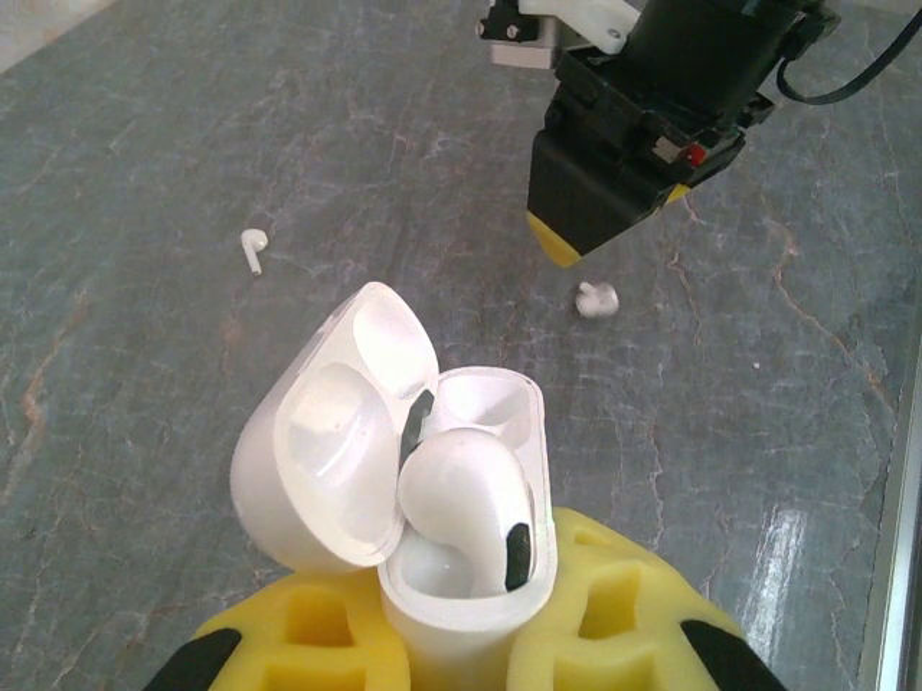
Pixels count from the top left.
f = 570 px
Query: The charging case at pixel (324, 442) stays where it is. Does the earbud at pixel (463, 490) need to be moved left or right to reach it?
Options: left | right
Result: left
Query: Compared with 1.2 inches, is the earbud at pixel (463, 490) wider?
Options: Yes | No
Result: No
